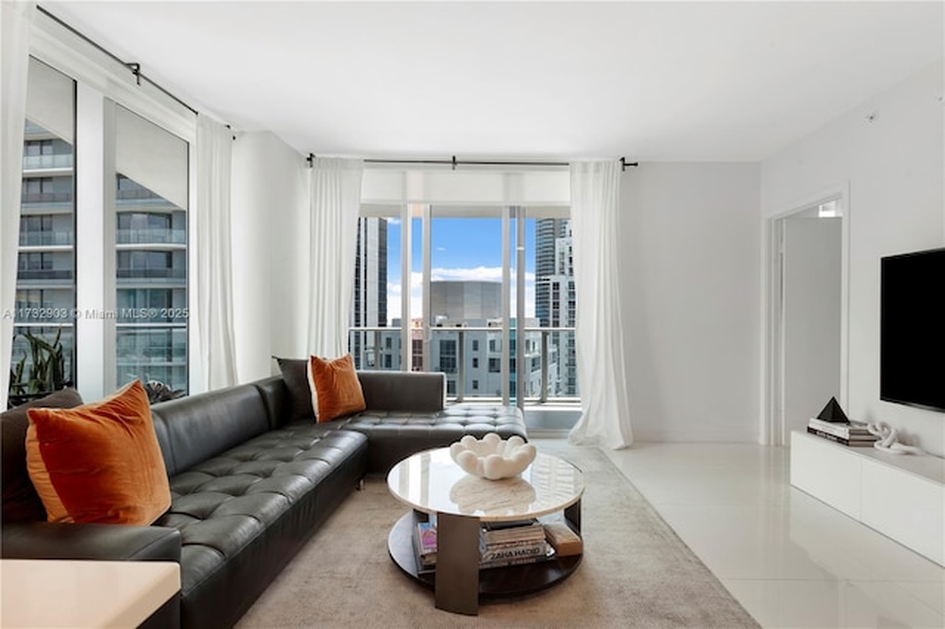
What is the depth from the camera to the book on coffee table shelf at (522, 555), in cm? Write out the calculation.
Edges: (480, 561), (555, 551)
Physical size across the view ≈ 33.0 cm
Apparent size = √((555 − 480)² + (561 − 551)²) = 76 px
Focal length ≈ 500 px
Depth = focal length × physical size ÷ apparent size = 500 × 33.0 ÷ 76 = 217.1 cm
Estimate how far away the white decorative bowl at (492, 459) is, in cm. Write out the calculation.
Edges: (449, 453), (536, 453)
Physical size across the view ≈ 39.3 cm
Apparent size = 536 − 449 = 87 px
Depth = focal length × physical size ÷ apparent size = 500 × 39.3 ÷ 87 = 225.9 cm
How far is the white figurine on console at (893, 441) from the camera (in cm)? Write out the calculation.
Edges: (868, 424), (921, 453)
Physical size across the view ≈ 35.6 cm
Apparent size = √((921 − 868)² + (453 − 424)²) = 60 px
Depth = focal length × physical size ÷ apparent size = 500 × 35.6 ÷ 60 = 296.7 cm
